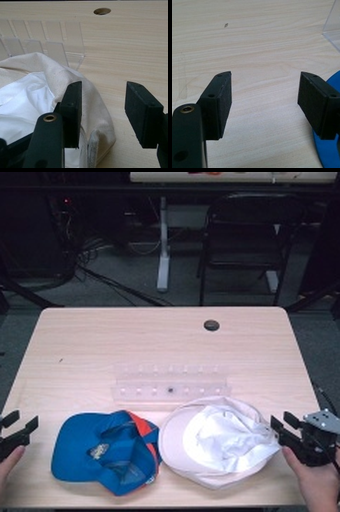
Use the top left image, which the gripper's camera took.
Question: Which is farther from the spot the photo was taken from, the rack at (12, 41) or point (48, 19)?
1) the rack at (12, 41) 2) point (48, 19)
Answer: 2) point (48, 19)

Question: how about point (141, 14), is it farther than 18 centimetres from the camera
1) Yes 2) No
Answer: 1) Yes

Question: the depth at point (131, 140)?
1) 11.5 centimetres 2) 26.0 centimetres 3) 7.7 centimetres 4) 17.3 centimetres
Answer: 4) 17.3 centimetres

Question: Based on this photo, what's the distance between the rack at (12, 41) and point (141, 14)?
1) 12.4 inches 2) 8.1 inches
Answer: 1) 12.4 inches

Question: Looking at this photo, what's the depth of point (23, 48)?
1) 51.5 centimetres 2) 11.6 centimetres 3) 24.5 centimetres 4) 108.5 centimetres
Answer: 3) 24.5 centimetres

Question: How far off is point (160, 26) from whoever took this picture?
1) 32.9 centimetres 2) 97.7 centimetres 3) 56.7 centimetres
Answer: 1) 32.9 centimetres

